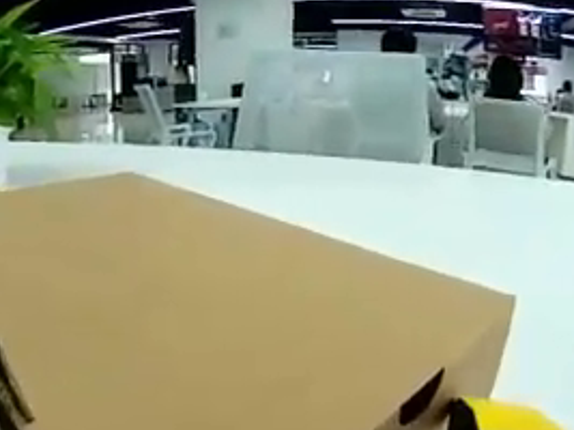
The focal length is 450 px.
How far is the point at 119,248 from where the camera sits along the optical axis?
0.555 feet

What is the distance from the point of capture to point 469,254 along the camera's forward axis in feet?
1.49

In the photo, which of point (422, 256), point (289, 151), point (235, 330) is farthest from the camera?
point (289, 151)

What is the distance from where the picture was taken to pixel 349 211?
0.59 meters

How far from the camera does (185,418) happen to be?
3.43 inches

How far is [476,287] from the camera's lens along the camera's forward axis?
6.10 inches

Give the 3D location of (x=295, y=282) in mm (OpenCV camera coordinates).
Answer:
(3, 23, 155)

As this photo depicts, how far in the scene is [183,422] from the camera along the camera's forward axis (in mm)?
86

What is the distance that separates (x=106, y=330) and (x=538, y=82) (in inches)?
138.01

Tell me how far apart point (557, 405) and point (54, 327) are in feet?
0.89

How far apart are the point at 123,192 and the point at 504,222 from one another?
19.86 inches

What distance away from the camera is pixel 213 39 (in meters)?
5.04

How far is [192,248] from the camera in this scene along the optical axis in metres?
0.18

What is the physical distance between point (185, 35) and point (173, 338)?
5.58 metres

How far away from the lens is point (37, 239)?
0.17 metres

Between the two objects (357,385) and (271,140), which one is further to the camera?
(271,140)

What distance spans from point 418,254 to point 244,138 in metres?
0.71

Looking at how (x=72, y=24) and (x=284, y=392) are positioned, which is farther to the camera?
(x=72, y=24)

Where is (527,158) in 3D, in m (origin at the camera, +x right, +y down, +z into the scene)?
(1.300, -0.284, 2.161)

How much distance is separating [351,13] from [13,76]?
221.05 inches

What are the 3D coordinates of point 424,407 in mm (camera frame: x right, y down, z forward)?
(37, 49, 106)

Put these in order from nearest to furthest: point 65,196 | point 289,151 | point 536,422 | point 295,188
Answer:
point 536,422
point 65,196
point 295,188
point 289,151

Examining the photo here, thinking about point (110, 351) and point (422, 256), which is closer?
point (110, 351)
